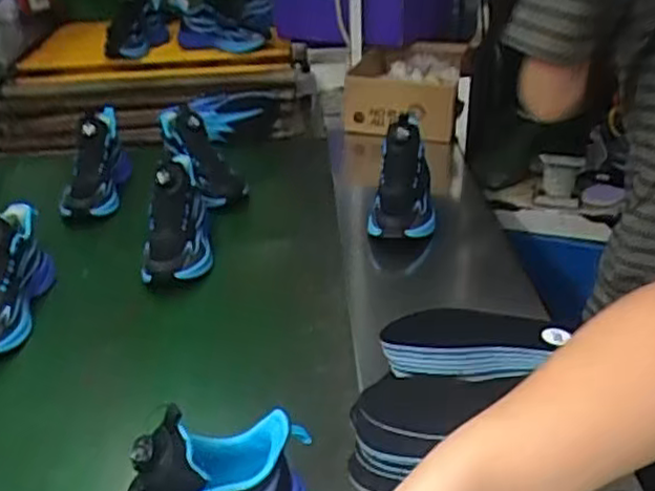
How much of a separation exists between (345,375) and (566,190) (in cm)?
84.4

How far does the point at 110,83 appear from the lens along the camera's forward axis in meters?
1.758

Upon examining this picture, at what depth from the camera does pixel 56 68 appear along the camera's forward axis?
5.785 feet

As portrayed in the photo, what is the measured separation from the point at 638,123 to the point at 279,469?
58.7 centimetres

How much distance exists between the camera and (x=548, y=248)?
57.12 inches

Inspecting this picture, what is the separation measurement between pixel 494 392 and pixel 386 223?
39.5cm

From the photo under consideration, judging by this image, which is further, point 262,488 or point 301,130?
point 301,130

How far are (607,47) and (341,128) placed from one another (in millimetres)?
659

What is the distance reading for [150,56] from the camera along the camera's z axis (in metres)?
1.715

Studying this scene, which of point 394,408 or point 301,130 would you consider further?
point 301,130

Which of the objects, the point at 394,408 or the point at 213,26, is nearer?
the point at 394,408

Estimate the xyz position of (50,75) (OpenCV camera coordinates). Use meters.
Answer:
(-0.688, -0.424, 1.762)

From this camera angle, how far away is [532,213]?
148.2 cm

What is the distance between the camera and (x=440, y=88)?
1550 mm

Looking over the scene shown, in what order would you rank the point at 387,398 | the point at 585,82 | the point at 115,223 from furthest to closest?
1. the point at 115,223
2. the point at 585,82
3. the point at 387,398

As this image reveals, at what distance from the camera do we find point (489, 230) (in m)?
1.445

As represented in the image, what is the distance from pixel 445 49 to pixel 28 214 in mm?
1187

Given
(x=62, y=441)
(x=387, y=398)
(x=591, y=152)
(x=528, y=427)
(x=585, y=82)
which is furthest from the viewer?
(x=591, y=152)

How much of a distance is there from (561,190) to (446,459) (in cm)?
128.2

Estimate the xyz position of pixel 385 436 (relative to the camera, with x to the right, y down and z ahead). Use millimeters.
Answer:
(50, 164, 613)

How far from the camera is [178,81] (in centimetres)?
183.3

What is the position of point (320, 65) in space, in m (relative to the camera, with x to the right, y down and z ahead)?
(-0.017, -0.447, 1.779)

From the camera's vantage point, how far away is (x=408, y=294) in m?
1.073
